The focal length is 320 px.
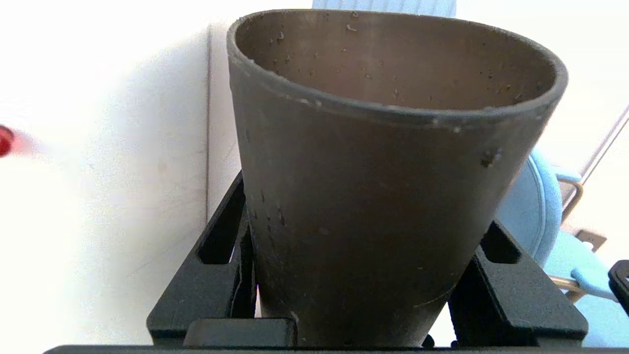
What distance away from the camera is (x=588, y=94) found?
0.994 meters

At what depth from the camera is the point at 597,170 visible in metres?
1.093

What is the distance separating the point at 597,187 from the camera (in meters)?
1.119

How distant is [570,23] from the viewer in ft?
2.977

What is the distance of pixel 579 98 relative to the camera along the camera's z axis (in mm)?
1001

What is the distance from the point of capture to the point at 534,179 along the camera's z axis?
54.5cm

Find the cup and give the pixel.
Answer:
(383, 206)

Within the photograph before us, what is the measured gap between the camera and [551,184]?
532 mm
